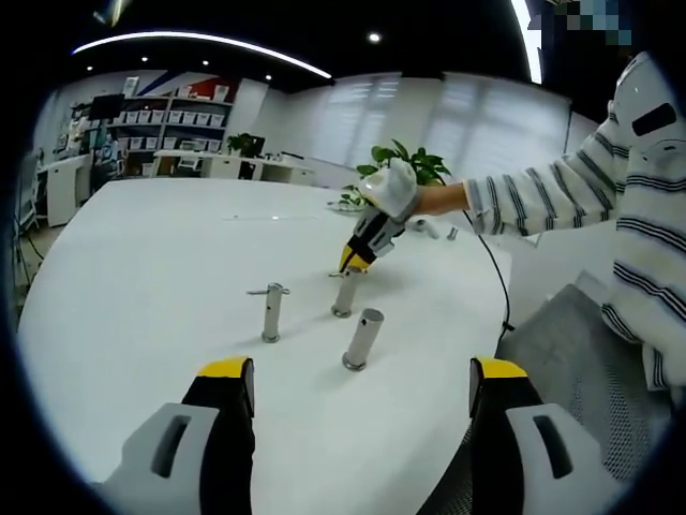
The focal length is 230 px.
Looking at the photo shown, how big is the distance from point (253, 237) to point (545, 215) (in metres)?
0.530

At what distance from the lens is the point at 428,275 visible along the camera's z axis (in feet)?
1.696

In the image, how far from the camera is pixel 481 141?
2.051 metres

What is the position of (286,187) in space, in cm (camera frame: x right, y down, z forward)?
(-37.1, -38.8, 108.4)

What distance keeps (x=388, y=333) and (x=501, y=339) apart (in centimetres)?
24.4

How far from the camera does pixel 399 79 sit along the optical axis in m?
2.577

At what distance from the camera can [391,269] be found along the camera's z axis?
0.480 meters

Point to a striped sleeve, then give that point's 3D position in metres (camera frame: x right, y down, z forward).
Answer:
[536, 197], at (0.283, -0.103, 0.270)

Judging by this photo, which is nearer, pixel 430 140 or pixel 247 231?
pixel 247 231

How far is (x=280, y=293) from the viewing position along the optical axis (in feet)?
0.621

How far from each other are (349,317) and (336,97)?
446.1 cm

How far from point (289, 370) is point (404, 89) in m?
3.594

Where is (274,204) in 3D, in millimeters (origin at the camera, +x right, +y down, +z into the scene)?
(-273, -190, 689)

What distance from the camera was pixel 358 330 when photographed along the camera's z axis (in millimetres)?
197

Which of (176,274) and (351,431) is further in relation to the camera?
(176,274)

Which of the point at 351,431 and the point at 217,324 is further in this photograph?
the point at 217,324

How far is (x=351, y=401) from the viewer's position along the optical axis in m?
0.173

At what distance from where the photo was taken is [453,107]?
85.55 inches
